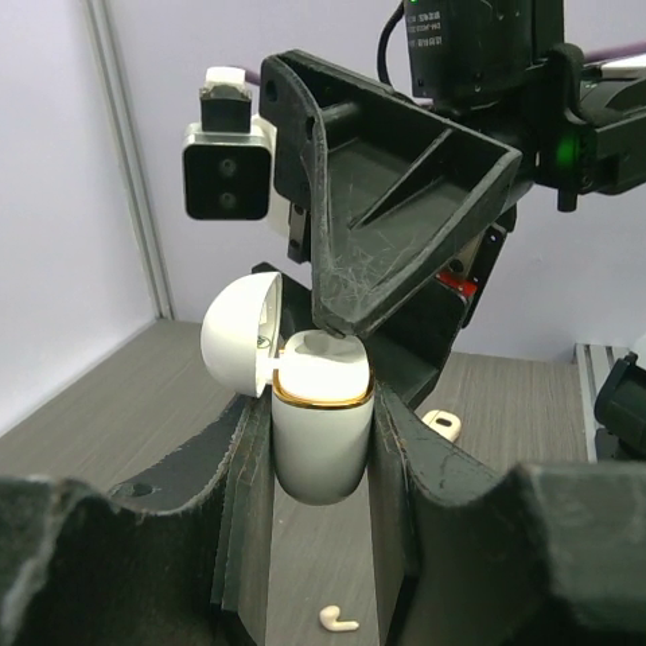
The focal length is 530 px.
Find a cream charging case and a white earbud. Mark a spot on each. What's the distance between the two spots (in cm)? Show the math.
Cream charging case: at (319, 376), depth ≈ 11.8 cm
White earbud: at (330, 613), depth ≈ 42.3 cm
Gap across the image ≈ 22.0 cm
Depth gap = 42.3 - 11.8 = 30.5 cm
Total distance = sqrt(gap across the image^2 + depth gap^2) = sqrt(22.0^2 + 30.5^2) = 37.6 cm
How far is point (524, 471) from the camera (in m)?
0.037
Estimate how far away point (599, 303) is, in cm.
74.9
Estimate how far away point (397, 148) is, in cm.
17.6
